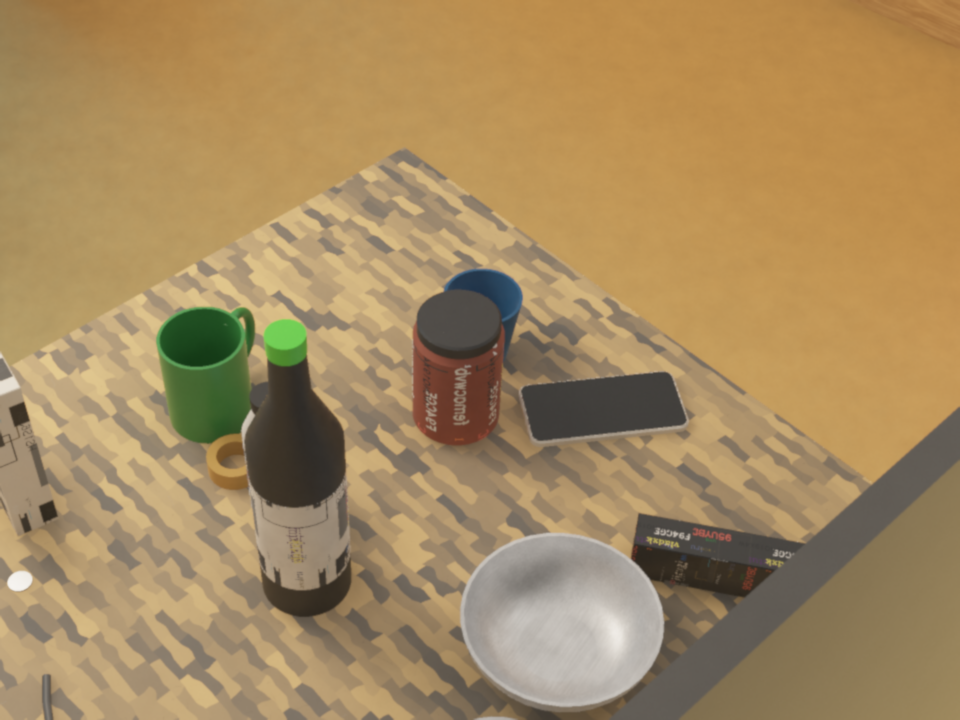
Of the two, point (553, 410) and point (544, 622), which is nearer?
point (544, 622)

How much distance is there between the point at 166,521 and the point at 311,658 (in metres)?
0.193

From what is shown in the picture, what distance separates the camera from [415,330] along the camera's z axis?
51.02 inches

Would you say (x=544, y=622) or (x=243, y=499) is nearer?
(x=544, y=622)

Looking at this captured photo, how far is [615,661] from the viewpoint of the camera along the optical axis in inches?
47.06

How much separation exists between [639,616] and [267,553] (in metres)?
0.308

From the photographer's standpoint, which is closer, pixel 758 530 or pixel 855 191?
pixel 758 530

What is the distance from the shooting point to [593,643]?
1211 mm

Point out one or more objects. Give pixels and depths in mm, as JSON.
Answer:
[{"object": "bottle", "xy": [298, 483], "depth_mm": 1092}, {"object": "mug", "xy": [211, 389], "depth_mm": 1295}]

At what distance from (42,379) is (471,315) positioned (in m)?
0.426

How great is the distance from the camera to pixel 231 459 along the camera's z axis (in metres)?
1.335

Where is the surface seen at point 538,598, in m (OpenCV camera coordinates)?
(0.049, 0.201, 1.236)

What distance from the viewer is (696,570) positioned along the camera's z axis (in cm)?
123.7

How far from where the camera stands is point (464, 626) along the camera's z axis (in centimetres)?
116.3

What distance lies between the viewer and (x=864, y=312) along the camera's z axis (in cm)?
275.6

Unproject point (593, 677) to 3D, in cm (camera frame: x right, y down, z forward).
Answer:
(9.2, 25.8, 118.8)

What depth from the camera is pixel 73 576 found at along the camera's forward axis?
1.243 metres

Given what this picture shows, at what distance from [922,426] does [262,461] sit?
5.743ft
